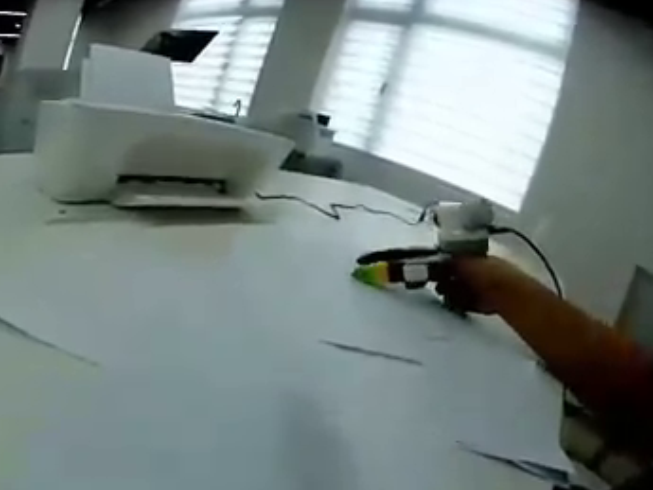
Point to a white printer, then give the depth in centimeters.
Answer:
[150, 157], 58.0 centimeters

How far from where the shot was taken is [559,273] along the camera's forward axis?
7.011 feet

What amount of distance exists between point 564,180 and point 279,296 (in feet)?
7.653

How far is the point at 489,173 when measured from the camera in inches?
93.65

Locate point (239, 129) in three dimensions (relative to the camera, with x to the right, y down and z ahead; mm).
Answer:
(-138, -194, 630)

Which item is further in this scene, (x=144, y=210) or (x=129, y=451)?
(x=144, y=210)

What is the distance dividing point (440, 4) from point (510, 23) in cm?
52.6

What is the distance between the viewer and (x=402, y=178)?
269.2cm

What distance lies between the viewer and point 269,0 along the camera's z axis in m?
3.246

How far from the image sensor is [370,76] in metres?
2.789

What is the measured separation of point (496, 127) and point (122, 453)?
263.5 cm

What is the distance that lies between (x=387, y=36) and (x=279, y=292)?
2.854m

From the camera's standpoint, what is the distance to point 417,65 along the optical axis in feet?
8.494

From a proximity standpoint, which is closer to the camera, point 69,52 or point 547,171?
point 547,171

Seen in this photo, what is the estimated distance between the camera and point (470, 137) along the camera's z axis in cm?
243.3

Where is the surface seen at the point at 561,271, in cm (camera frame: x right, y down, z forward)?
(142.8, 9.3, 213.0)

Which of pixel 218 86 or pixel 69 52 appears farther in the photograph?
pixel 69 52

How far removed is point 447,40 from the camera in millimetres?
2460
